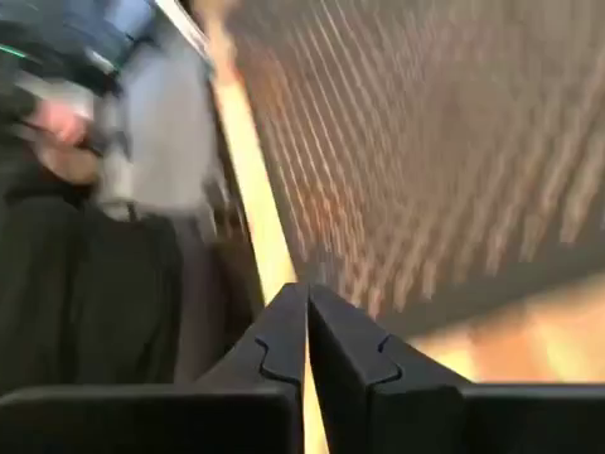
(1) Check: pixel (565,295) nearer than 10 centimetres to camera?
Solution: no
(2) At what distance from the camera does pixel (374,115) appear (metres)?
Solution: 0.389 metres
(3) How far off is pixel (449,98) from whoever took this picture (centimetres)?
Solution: 34.7 centimetres
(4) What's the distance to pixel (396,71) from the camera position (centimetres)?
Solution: 38.2 centimetres
